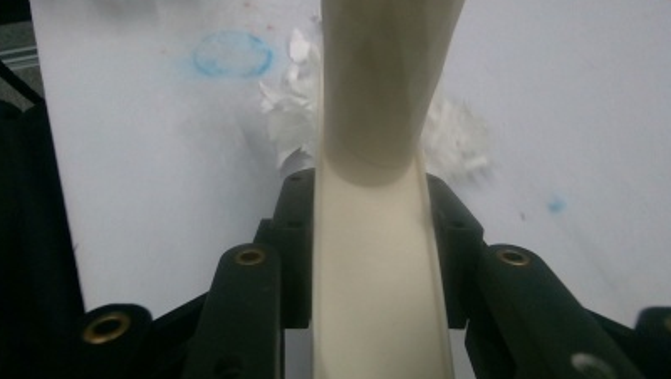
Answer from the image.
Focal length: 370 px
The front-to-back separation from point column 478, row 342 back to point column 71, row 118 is 11.8 centimetres.
